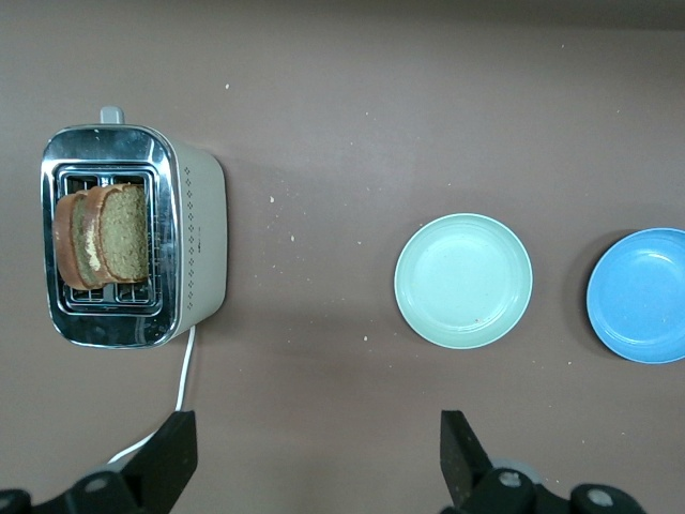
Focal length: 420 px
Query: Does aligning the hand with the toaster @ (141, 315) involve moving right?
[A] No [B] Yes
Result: [A] No
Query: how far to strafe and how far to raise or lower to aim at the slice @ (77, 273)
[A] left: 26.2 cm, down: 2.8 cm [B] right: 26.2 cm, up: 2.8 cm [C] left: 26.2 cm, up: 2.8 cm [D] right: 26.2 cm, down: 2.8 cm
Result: [C] left: 26.2 cm, up: 2.8 cm
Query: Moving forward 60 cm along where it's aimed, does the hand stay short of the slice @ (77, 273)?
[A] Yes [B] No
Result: [B] No
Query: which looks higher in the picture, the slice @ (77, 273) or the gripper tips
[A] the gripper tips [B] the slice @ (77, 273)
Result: [B] the slice @ (77, 273)
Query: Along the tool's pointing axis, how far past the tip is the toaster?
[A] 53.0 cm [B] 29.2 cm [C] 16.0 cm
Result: [B] 29.2 cm
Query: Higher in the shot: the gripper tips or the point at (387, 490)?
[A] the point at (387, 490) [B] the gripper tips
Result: [B] the gripper tips
